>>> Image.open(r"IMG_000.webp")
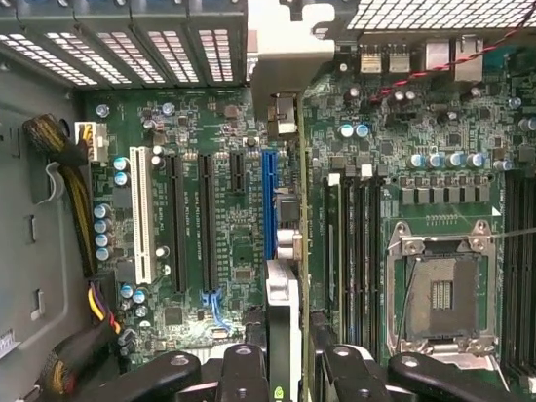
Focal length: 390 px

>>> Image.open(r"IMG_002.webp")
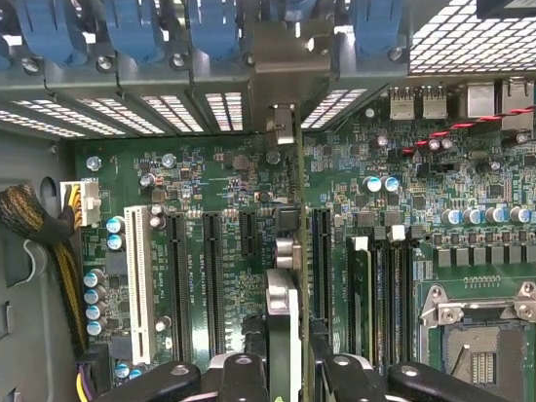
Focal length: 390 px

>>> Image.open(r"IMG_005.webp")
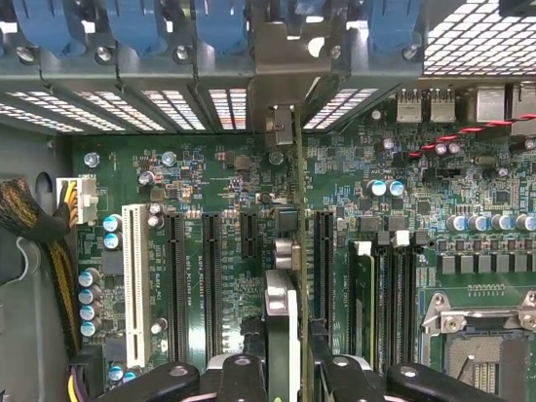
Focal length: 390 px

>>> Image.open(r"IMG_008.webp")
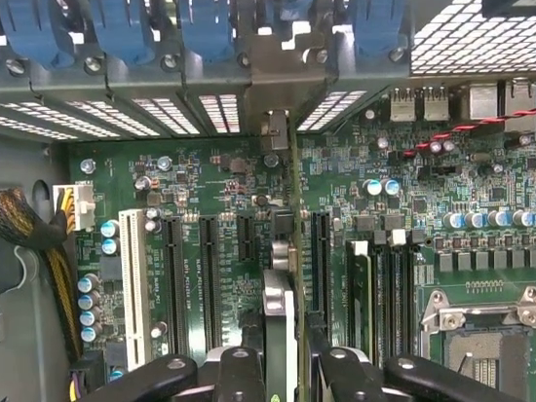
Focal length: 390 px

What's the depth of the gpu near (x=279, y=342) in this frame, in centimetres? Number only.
14.4
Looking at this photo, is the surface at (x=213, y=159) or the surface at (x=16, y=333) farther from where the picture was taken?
surface at (x=213, y=159)
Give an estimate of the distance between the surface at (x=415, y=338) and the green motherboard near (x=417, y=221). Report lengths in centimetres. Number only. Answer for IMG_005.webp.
6.7
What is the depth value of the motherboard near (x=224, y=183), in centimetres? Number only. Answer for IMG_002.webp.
21.7
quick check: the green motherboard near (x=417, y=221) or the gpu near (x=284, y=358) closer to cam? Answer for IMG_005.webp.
gpu
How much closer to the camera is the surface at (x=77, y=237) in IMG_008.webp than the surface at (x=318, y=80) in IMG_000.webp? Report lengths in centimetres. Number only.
4.2
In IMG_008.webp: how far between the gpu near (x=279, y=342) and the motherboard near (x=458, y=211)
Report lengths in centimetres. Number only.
13.7
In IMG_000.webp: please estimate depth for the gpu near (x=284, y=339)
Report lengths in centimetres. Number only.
13.1
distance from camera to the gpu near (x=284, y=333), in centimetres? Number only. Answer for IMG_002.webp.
13.4
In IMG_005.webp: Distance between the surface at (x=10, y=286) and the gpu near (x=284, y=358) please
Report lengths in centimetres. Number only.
12.2
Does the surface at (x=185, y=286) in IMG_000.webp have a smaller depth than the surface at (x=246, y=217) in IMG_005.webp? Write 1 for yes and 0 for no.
0
